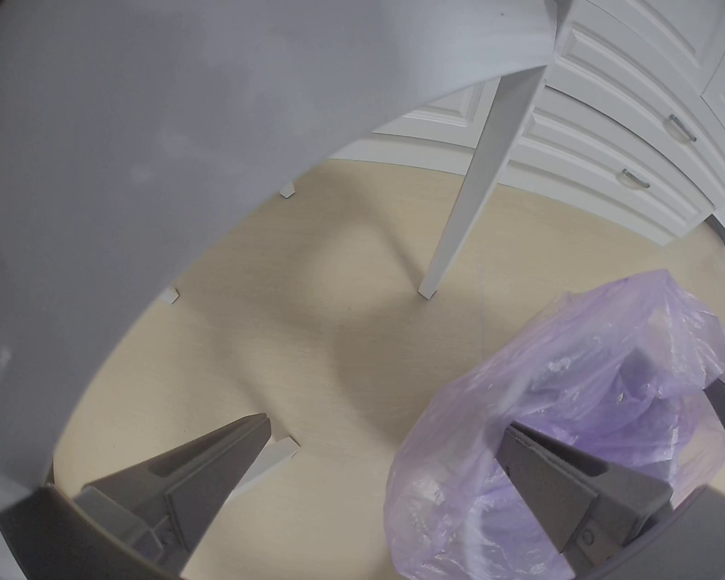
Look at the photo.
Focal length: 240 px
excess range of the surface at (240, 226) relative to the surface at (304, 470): 19.0 cm
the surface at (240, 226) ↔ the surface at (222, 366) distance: 29.4 cm
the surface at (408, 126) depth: 43.1 cm
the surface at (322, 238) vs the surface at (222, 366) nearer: the surface at (222, 366)
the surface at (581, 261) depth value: 42.3 cm
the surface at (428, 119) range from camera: 40.7 cm
